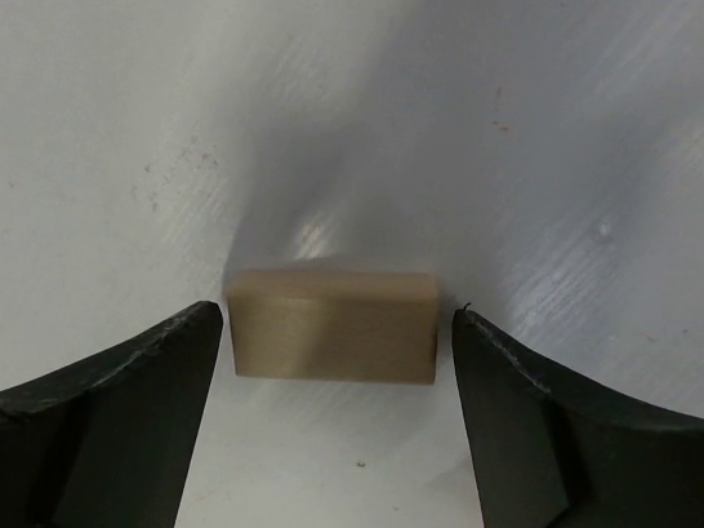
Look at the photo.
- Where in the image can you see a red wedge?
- No red wedge in view, so I can't say.
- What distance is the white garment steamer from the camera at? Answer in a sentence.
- I can't see the white garment steamer here.
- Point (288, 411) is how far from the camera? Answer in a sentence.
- It's roughly 170 mm from the lens.
